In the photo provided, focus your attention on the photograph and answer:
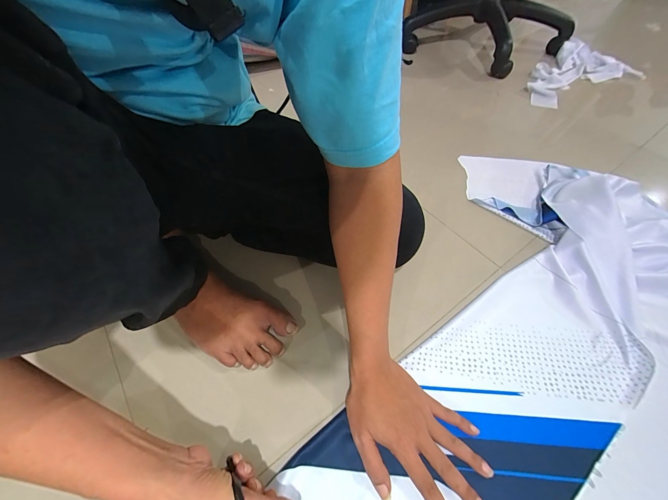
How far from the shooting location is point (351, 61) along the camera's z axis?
0.755 feet

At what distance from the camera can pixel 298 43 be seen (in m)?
0.219

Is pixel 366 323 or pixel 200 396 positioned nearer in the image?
pixel 366 323

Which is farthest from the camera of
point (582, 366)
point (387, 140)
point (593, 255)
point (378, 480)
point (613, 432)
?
point (593, 255)

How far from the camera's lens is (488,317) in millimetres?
464

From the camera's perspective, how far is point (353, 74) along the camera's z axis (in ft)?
0.778

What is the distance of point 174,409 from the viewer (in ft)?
1.286

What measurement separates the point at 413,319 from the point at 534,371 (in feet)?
0.594

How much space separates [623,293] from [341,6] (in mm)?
581

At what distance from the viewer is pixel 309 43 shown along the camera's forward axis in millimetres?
218

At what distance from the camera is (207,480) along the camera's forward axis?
0.269 m

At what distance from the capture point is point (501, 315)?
47.1 cm

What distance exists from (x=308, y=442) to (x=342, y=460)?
4.7cm

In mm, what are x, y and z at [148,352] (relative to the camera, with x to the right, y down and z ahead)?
(-282, 156, 437)

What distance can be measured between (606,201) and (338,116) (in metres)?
0.538

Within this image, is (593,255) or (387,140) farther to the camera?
(593,255)

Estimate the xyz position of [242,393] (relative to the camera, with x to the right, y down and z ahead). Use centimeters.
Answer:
(-12.8, 20.1, 40.3)

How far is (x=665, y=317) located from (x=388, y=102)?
1.915 ft

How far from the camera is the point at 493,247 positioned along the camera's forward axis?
1.812ft

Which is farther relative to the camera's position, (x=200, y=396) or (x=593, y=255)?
(x=593, y=255)

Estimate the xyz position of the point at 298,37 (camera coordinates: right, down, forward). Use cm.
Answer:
(-2.7, -16.0, 21.7)

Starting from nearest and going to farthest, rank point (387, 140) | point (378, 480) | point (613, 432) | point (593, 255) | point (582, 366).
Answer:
point (387, 140) → point (378, 480) → point (613, 432) → point (582, 366) → point (593, 255)

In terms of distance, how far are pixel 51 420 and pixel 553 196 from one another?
79.4cm
